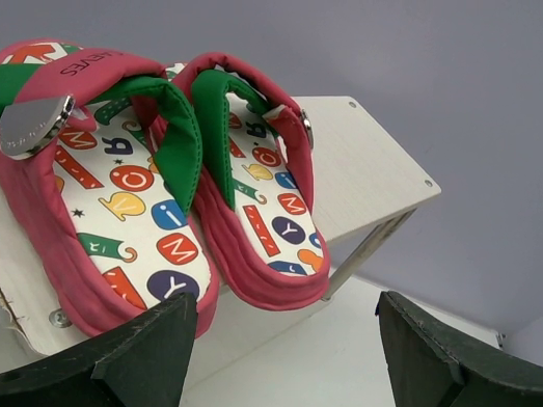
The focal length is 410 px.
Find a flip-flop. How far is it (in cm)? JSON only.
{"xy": [100, 205], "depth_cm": 22.1}
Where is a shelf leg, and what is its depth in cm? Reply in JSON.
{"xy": [365, 246], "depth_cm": 61.6}
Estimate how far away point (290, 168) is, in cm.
32.3
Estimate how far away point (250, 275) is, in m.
0.251
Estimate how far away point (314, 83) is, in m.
0.595
